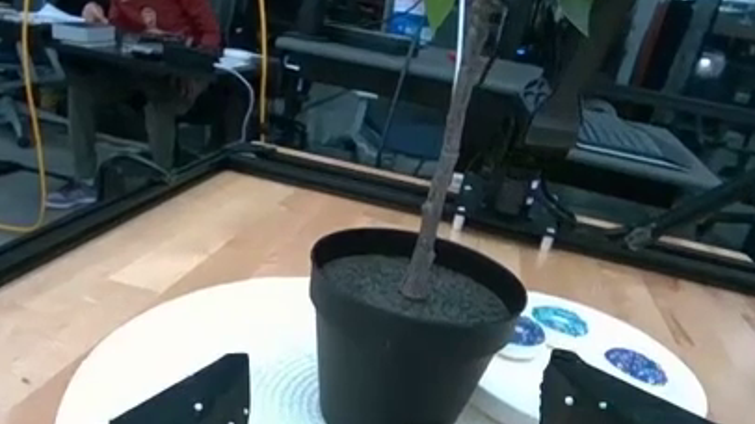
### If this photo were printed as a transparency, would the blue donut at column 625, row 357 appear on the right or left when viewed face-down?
left

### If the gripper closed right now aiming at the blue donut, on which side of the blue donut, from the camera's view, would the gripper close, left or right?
left

